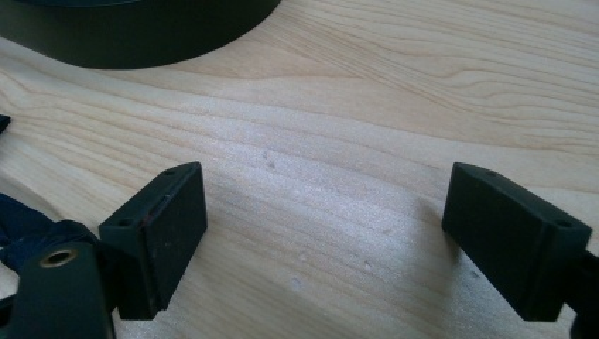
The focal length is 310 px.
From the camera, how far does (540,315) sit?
0.209 feet

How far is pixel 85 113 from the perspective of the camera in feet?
0.403

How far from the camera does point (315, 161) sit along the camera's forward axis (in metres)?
0.113

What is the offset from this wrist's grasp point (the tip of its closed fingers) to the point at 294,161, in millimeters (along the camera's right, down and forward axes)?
(-10, -9, 0)

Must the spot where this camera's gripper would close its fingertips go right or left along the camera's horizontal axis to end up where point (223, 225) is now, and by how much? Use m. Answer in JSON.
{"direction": "left", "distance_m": 0.034}

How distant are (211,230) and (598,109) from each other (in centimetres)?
15.9

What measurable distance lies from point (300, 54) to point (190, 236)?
9.5 cm

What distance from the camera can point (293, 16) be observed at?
149 millimetres

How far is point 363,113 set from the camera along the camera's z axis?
123 mm

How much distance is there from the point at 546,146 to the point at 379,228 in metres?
0.075

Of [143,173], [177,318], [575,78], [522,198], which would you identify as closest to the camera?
[522,198]

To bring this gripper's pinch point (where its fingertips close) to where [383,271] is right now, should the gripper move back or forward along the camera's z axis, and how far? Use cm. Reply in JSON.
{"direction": "back", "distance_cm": 1.7}

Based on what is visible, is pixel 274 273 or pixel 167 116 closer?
pixel 274 273

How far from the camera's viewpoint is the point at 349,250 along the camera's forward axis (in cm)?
9.8

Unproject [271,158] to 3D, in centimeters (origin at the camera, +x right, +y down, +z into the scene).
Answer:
(-1.0, -0.4, 11.3)

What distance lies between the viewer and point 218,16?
12.5 cm

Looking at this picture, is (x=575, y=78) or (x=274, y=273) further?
(x=575, y=78)

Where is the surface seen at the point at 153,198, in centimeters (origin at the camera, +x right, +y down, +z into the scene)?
(-3.2, 0.6, 6.8)

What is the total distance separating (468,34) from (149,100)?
0.483ft

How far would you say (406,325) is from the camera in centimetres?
8.8

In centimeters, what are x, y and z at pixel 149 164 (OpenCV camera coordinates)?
(-5.5, -0.2, 11.2)

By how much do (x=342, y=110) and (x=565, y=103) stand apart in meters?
0.093

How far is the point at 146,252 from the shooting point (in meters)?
0.061

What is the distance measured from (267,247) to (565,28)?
0.173 meters

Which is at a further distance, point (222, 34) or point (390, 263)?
point (222, 34)

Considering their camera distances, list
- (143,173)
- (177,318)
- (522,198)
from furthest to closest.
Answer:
(143,173) > (177,318) > (522,198)

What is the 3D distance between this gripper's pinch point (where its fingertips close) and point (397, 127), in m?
0.038
